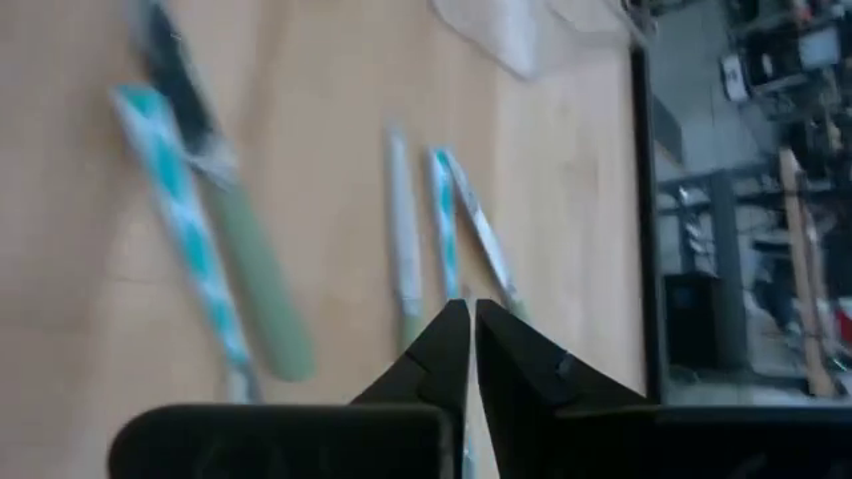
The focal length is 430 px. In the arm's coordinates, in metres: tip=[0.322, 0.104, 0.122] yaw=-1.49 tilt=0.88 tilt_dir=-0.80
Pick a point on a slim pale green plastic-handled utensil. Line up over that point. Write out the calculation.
Slim pale green plastic-handled utensil: at (285, 338)
Where the gripper would land: (262, 311)
Error right in the picture ~ 0.012 m
Error up in the picture ~ -0.013 m
Picture right, in the arm's axes = (cos(yaw), sin(yaw)) = (cos(-1.49), sin(-1.49)) = (0.081, -0.997)
Picture up, in the arm's axes = (-sin(yaw), cos(yaw)) = (0.997, 0.081)
Move = error right * picture right + error up * picture up = 0.012 * (0.081, -0.997) + (-0.013) * (0.997, 0.081) = (-0.012, -0.013) m
Target = tip + move = (0.322, 0.104) + (-0.012, -0.013) = (0.310, 0.091) m
Length of the move = sqrt((-0.012)**2 + (-0.013)**2) = 0.018 m
Already lined up (within 0.02 m)? 0.018 < 0.02, so yes
